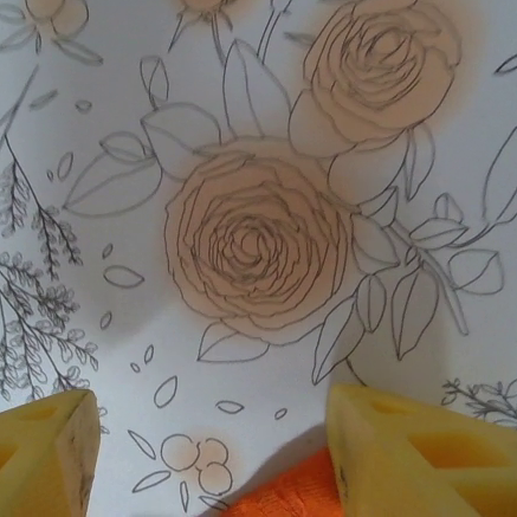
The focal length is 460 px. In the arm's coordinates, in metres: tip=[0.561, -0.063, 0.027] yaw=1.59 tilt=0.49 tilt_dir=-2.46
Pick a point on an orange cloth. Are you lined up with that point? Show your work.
Orange cloth: pixel (304, 492)
Going straight down, the gripper lands at: (223, 394)
Error right in the image ≈ 0.018 m
Error up in the image ≈ -0.019 m
Image right, in the arm's axes = (cos(yaw), sin(yaw)) = (cos(1.59), sin(1.59)) = (-0.019, 1.000)
Image up, in the arm's axes = (-sin(yaw), cos(yaw)) = (-1.000, -0.019)
Move = error right × image right + error up × image up = 0.018 × (-0.019, 1.000) + (-0.019) × (-1.000, -0.019) = (0.019, 0.018) m
Goal = tip + move = (0.561, -0.063) + (0.019, 0.018) = (0.580, -0.045) m
Length of the move = √(0.019² + 0.018²) = 0.026 m
Lined up (within 0.02 m)? 0.026 ≥ 0.02, so no
